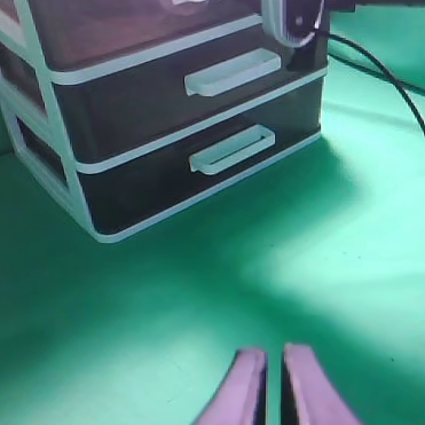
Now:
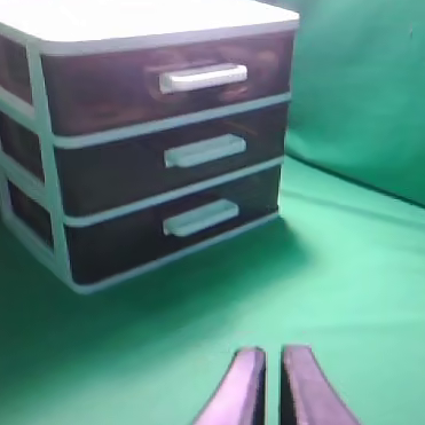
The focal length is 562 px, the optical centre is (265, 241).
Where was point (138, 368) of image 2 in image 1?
[167, 332]
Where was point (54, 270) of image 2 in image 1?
[74, 216]
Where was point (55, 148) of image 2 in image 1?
[54, 84]
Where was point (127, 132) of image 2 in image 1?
[138, 58]
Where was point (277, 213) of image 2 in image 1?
[319, 133]
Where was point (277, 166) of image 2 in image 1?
[319, 79]
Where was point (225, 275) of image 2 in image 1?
[260, 214]
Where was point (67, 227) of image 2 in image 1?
[80, 174]
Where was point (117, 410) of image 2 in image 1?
[146, 385]
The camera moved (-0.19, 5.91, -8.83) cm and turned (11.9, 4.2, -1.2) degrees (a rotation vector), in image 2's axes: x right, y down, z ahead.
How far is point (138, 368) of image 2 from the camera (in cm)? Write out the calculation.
In image 1: (167, 332)
Lens distortion: small
With the camera's turn undone = (167, 332) rotated by (-11.9, -4.2, 1.2) degrees = (113, 458)
Shift in y = 458 − 368 = 90 px
Pixels from centre = 458 − 241 = 217 px
Depth = (focal length × move down − pixels from centre × move ahead) ÷ shift = (562 × 5.91 − 217 × (-8.83)) ÷ 90 = (3321.42 − (-1916.11)) ÷ 90 = 5237.53 ÷ 90 = 58.2 cm
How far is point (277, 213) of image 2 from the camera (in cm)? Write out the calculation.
In image 1: (319, 133)
Lens distortion: small
With the camera's turn undone = (319, 133) rotated by (-11.9, -4.2, 1.2) degrees = (278, 252)
Shift in y = 252 − 213 = 39 px
Pixels from centre = 252 − 241 = 11 px
Depth = (focal length × move down − pixels from centre × move ahead) ÷ shift = (562 × 5.91 − 11 × (-8.83)) ÷ 39 = (3321.42 − (-97.13)) ÷ 39 = 3418.55 ÷ 39 = 87.7 cm
